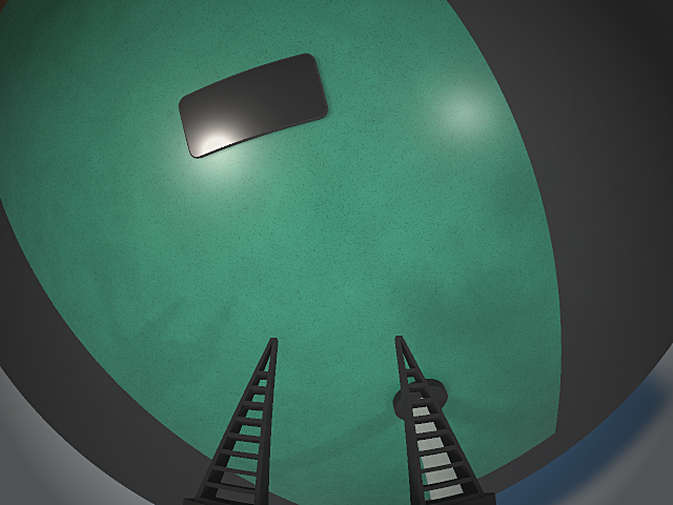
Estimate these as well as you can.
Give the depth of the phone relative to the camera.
0.238 m
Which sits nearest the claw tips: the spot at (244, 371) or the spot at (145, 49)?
The spot at (244, 371)
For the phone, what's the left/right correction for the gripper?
0.080 m left
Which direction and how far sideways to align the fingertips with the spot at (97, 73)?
0.309 m left
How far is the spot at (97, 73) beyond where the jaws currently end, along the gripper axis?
0.251 m
